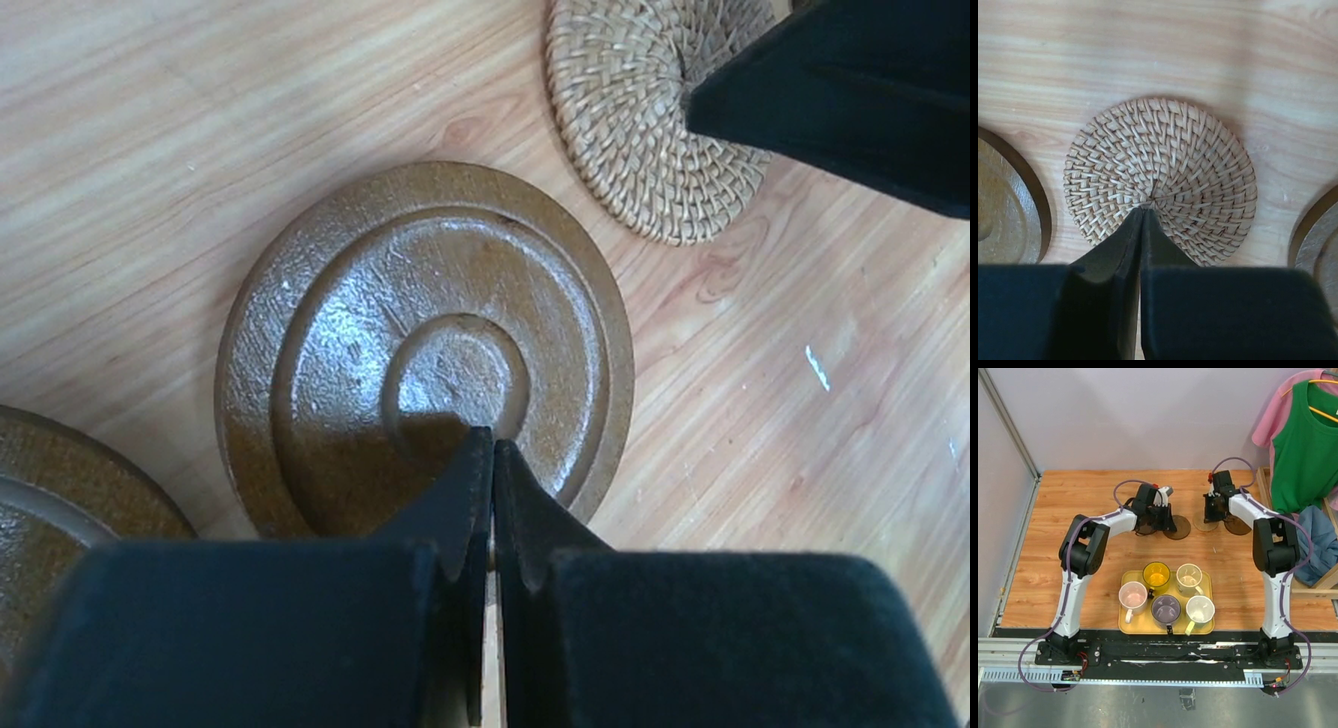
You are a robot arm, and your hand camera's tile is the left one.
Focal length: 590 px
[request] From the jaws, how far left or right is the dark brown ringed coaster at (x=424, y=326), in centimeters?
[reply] 1.6 centimeters left
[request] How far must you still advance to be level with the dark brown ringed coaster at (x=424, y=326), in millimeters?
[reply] 14 millimeters
